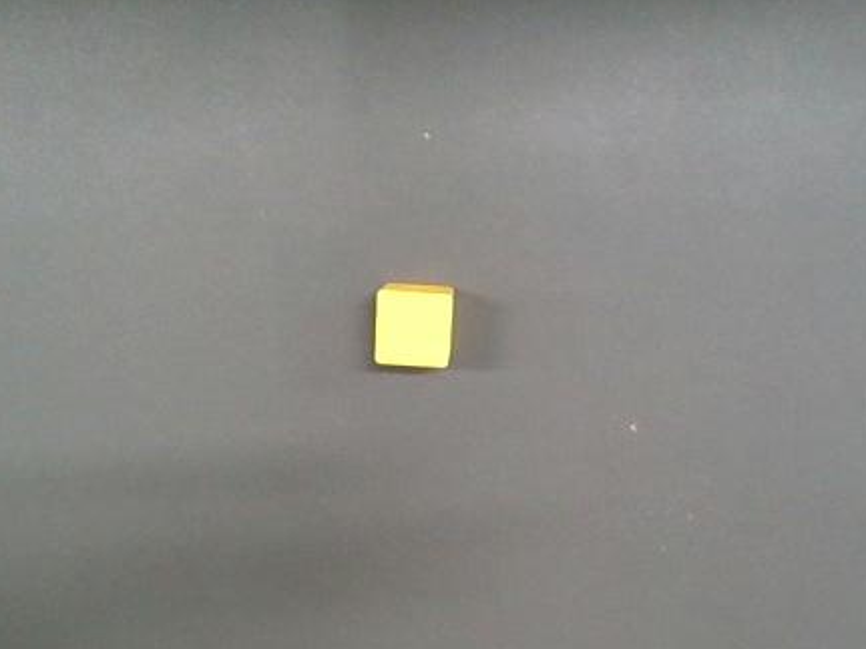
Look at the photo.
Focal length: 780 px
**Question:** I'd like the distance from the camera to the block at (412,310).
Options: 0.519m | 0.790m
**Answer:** 0.519m

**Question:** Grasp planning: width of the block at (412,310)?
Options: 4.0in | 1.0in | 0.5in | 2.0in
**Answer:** 2.0in

